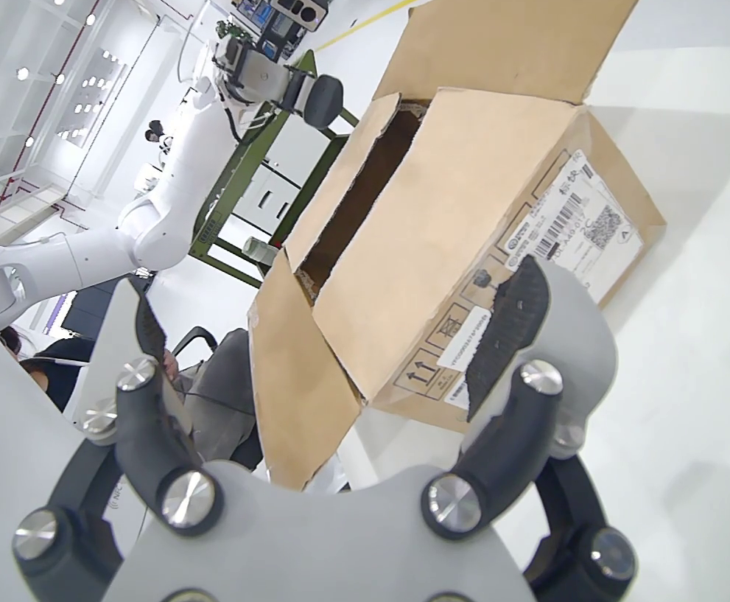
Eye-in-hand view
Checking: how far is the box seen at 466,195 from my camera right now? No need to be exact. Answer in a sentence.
The camera is separated from the box seen at 466,195 by 0.24 m.
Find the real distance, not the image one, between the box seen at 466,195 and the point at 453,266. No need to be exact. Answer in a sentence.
The distance from the box seen at 466,195 to the point at 453,266 is 0.05 m.
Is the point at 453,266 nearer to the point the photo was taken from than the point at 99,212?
yes
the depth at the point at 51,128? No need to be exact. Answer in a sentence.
Along the camera's viewing axis, the point at 51,128 is 4.88 m out.
